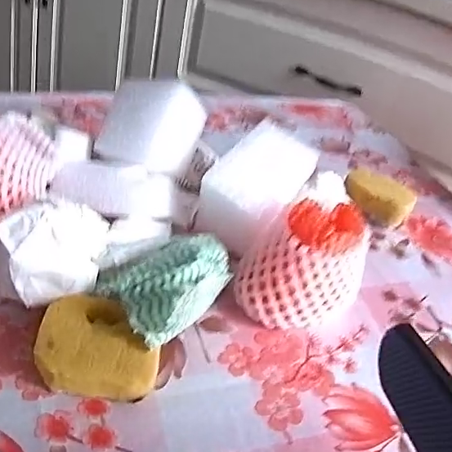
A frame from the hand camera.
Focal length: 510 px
in the image, relative to the green wavy cloth near <166, 288>, is the yellow sponge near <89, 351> left or right? left
With the gripper fingers opening to 34 mm, is the yellow sponge narrow enough to fit between them? no
